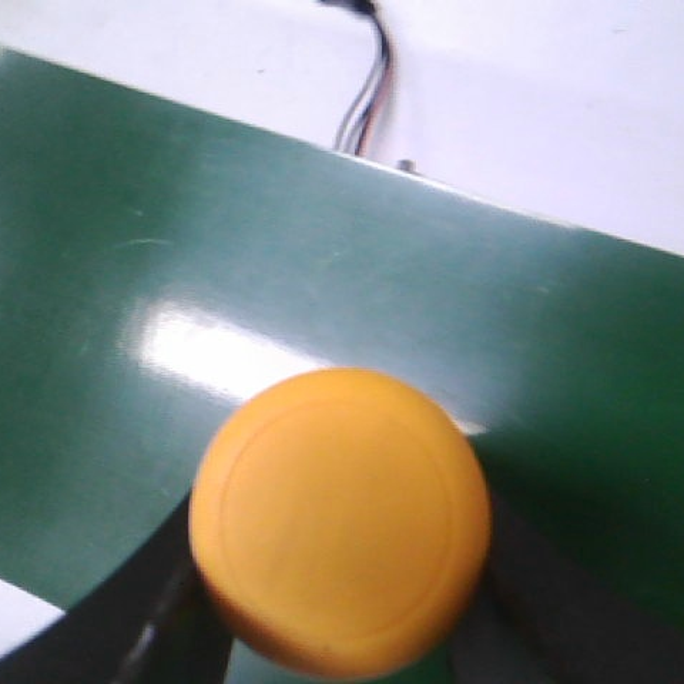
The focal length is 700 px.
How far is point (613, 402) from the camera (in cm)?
17.9
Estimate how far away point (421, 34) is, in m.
0.284
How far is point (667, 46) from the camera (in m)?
0.265
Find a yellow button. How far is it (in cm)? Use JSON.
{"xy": [339, 517], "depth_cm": 7.8}
